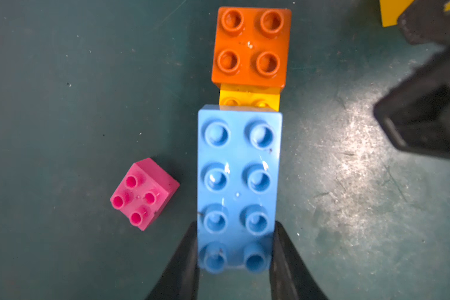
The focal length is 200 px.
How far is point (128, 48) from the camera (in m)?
0.147
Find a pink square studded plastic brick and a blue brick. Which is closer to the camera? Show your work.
Pink square studded plastic brick: at (144, 192), depth ≈ 13.0 cm
Blue brick: at (238, 132), depth ≈ 7.9 cm
Comparison: 7.9 < 13.0
Closer to the camera: blue brick
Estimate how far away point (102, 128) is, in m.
0.151
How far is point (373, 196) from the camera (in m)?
0.130
